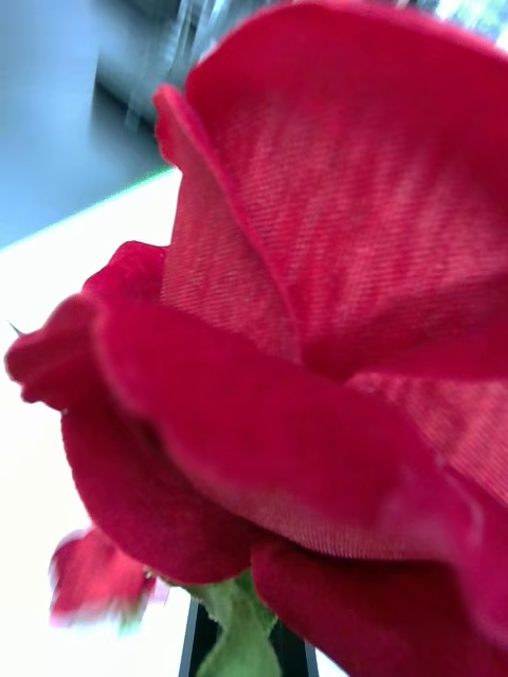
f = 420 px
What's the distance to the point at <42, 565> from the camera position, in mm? 321 millimetres
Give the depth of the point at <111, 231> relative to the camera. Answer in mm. 586 millimetres
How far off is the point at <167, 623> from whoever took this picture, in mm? 329 millimetres
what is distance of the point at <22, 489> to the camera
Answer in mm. 347 millimetres
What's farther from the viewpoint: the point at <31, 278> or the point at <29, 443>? the point at <31, 278>
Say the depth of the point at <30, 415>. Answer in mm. 387 millimetres
